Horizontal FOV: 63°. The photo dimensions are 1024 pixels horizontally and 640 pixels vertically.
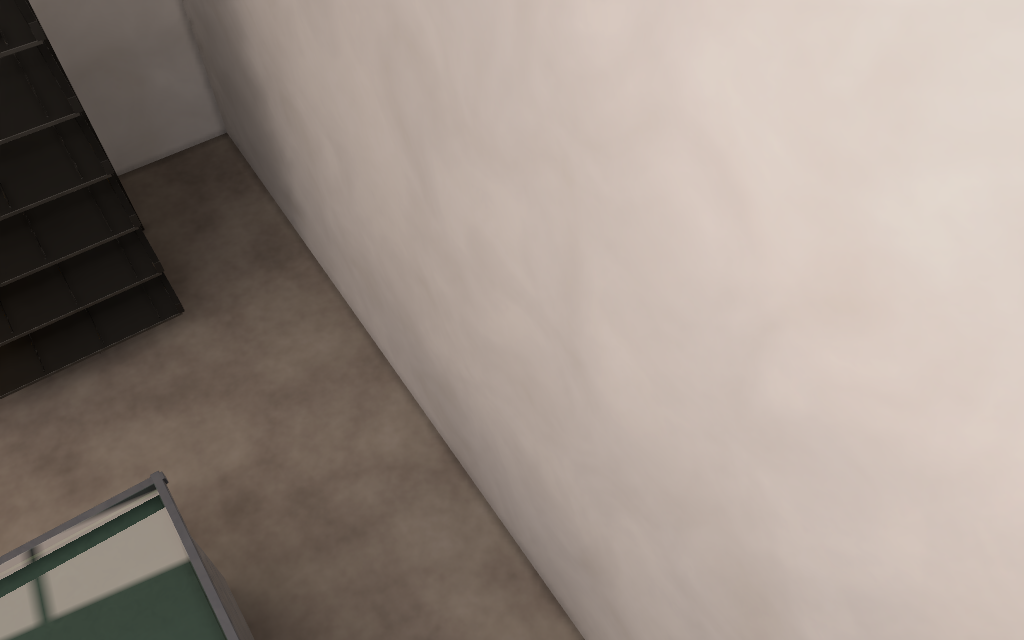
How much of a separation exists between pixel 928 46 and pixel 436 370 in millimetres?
2261

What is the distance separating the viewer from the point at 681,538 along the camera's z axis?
176.9cm

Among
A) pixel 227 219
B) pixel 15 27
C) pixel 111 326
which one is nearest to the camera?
pixel 15 27

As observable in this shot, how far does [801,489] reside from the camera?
1.290 metres

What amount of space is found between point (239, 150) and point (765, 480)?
3567mm

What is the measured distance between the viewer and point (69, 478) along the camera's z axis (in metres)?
3.189

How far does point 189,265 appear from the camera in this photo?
380.2cm

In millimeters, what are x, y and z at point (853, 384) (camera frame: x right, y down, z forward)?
(437, 83, 1073)

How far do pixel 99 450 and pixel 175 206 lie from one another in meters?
1.292

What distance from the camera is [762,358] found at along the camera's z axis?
3.991 feet

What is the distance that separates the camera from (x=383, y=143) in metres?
2.235

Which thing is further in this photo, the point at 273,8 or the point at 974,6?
the point at 273,8

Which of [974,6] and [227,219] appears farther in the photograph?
[227,219]

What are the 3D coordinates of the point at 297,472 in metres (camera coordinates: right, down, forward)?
(-0.824, 0.586, 3.219)

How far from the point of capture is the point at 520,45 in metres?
1.388

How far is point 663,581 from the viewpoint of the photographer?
197.7 centimetres

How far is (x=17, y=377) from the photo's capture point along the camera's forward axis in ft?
10.558

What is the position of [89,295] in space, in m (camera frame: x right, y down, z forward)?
(-1.578, -0.091, 3.128)

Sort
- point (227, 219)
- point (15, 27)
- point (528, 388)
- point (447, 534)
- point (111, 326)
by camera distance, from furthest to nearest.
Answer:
point (227, 219)
point (111, 326)
point (447, 534)
point (15, 27)
point (528, 388)

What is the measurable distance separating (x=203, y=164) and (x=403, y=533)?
2.221 metres

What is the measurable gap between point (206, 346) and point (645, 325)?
101.63 inches

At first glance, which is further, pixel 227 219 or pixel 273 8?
pixel 227 219

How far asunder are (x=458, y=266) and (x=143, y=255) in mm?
1674
